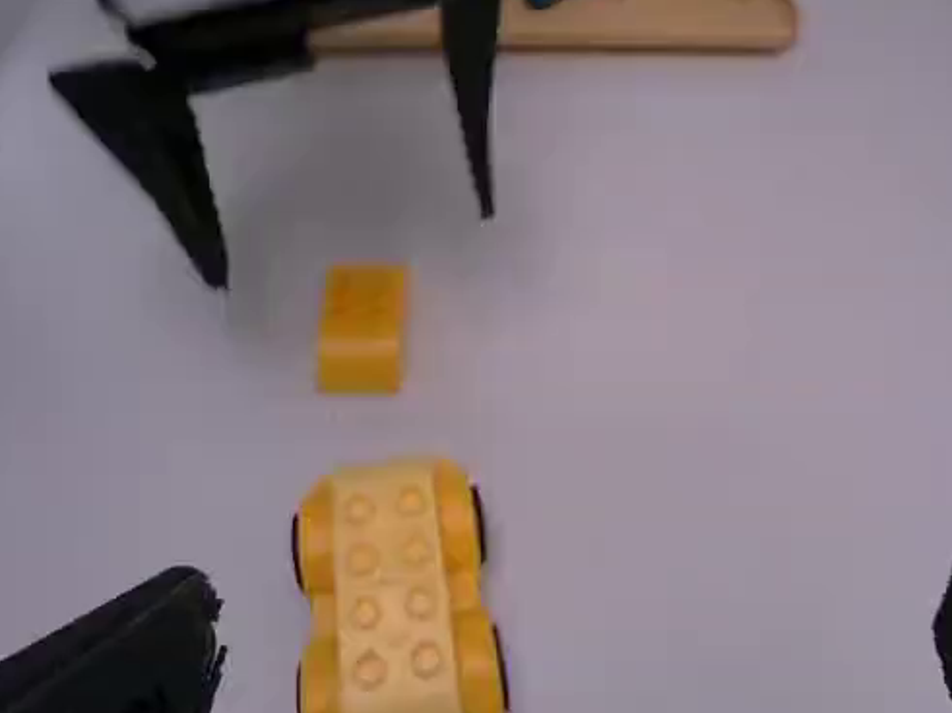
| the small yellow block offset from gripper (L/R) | left by 0.08 m |
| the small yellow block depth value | 0.29 m |
